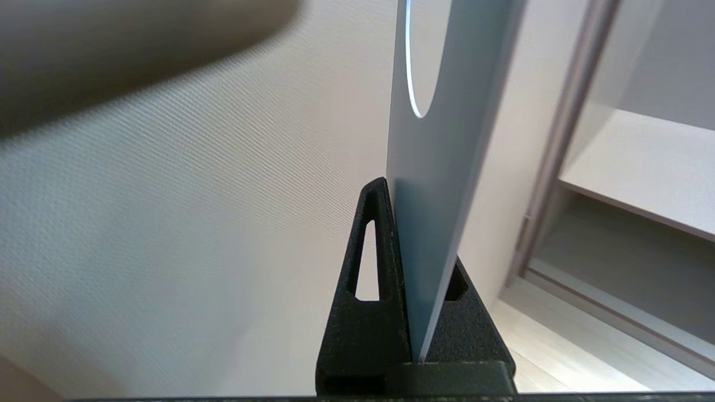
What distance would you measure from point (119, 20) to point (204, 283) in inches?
4.98

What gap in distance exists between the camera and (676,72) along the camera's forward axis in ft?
3.22

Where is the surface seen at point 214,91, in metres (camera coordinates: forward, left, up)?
(0.161, 0.064, 0.051)

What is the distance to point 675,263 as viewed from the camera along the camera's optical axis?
3.460 feet

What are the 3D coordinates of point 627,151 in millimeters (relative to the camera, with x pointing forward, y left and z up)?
(946, -702, 146)

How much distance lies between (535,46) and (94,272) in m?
0.54

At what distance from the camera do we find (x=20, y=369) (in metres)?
0.14

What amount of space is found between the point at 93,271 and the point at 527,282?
3.849 ft

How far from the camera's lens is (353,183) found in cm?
26.6

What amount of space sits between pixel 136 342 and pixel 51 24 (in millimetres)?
139

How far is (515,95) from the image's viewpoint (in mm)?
493

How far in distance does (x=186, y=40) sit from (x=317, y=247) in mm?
153

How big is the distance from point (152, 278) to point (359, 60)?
16.8cm

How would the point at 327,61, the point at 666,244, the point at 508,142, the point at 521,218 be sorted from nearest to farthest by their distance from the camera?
the point at 327,61 → the point at 508,142 → the point at 521,218 → the point at 666,244

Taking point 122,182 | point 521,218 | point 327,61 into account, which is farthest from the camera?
point 521,218

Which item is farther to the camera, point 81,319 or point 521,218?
point 521,218

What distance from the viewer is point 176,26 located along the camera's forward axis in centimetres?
14.3

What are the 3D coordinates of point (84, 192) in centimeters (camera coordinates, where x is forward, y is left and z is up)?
(13.5, 10.3, 0.5)

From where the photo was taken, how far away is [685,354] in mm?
898

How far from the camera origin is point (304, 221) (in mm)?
238

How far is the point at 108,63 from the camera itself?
13.0cm

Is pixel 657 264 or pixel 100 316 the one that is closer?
pixel 100 316

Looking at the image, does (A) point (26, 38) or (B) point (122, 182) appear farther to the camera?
(B) point (122, 182)
